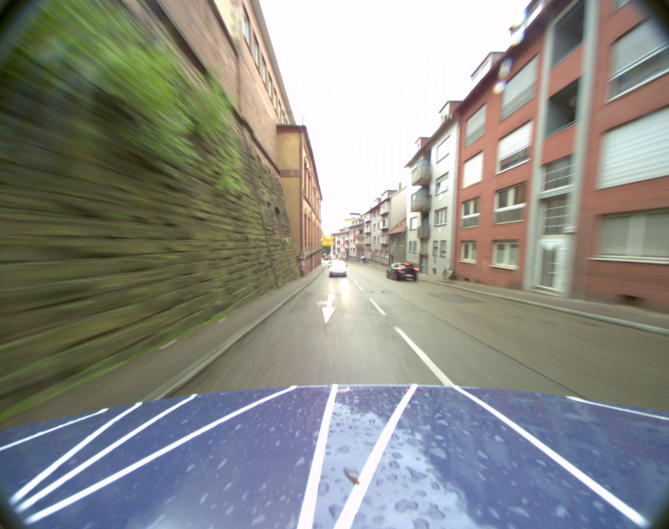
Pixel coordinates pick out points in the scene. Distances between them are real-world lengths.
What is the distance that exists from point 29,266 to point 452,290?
569 inches

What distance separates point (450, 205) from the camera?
1831cm

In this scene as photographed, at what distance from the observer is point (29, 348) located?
8.17 feet

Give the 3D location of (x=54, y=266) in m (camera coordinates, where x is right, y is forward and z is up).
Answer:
(-3.39, 2.83, 0.00)

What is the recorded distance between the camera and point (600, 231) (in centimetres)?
796

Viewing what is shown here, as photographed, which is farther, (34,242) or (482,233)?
(482,233)

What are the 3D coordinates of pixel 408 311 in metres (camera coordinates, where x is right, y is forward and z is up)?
(2.40, 7.80, -1.47)

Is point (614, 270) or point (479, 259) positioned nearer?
point (614, 270)

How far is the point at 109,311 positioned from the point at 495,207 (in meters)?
16.1

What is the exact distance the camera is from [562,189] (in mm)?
9157

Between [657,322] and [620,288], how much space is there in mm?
1584

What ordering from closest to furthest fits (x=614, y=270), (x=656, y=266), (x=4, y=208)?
(x=4, y=208) < (x=656, y=266) < (x=614, y=270)

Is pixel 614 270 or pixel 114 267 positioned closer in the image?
pixel 114 267

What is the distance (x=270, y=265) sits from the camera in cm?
1208

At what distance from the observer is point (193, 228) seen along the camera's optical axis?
5.85 meters

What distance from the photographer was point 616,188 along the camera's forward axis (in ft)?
24.5

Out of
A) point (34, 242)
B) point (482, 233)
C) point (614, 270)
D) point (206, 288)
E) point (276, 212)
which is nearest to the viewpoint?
point (34, 242)

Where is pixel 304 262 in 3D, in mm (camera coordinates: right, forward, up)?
(-2740, 20815, 373)

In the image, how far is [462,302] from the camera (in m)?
9.33

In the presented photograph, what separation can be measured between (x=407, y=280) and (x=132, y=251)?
18451 millimetres

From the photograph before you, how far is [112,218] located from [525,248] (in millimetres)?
14406

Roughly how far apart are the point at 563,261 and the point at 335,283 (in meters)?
12.5

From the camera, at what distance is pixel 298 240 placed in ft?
67.3
